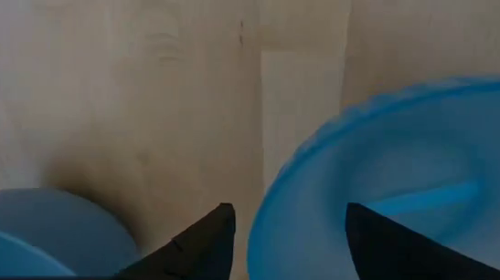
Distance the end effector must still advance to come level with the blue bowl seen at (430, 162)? About 5.6 centimeters.
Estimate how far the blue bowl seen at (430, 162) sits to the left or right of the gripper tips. 7.9 centimeters to the right.
